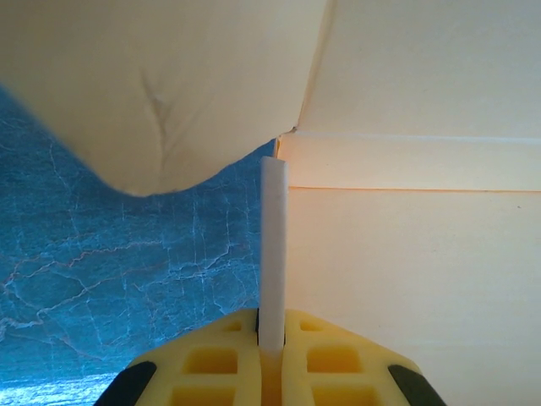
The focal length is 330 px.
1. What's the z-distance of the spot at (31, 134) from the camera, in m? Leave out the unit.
0.129
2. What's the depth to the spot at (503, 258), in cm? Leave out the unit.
11.7
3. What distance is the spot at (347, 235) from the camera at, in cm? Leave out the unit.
11.4
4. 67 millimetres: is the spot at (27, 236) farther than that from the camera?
yes
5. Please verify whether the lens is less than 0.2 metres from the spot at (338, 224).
yes
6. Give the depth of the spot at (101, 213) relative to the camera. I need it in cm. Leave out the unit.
14.9
